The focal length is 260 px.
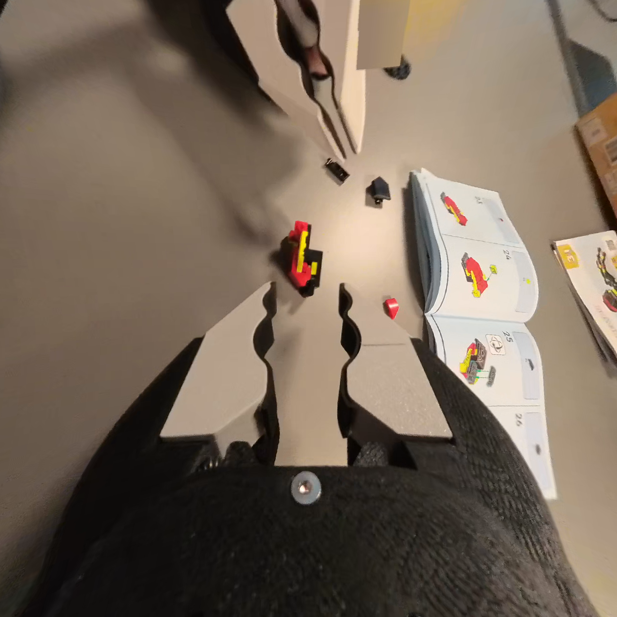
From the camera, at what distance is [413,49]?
0.283 m

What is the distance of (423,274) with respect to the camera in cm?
20.9

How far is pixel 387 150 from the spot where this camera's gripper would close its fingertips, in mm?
172

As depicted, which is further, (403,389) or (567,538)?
(567,538)

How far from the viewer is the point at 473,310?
207mm

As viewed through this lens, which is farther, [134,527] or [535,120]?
[535,120]

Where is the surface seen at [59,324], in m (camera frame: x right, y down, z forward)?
(-0.136, 0.009, 0.141)

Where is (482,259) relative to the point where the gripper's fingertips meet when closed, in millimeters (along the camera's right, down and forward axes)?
(139, -25, 53)

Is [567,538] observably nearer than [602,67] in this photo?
Yes

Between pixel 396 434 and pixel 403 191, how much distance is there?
0.224 metres

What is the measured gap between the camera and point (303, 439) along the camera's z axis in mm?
160

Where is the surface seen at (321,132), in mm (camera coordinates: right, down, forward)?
(7, -97, 143)

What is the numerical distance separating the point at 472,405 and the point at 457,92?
0.362m

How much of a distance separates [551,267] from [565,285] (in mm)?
22

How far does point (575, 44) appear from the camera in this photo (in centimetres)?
38.9

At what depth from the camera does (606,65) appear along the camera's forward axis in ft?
1.319

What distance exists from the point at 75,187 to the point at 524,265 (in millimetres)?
336

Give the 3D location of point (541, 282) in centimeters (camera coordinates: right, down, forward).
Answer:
(22.5, -2.5, 24.9)

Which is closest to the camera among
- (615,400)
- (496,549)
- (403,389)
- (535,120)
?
(496,549)

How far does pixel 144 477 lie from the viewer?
2.19 inches

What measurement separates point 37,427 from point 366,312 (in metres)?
0.170

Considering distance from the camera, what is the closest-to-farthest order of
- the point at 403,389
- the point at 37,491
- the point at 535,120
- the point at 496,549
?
the point at 496,549, the point at 403,389, the point at 37,491, the point at 535,120

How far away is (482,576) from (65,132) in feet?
0.885

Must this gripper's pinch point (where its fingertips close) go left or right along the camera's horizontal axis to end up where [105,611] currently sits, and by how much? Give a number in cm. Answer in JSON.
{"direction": "left", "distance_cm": 2.9}

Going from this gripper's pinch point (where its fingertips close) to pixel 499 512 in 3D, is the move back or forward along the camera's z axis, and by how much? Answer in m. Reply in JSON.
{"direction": "back", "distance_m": 0.103}

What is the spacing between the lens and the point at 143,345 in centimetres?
14.9

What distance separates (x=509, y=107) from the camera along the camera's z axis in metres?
0.306
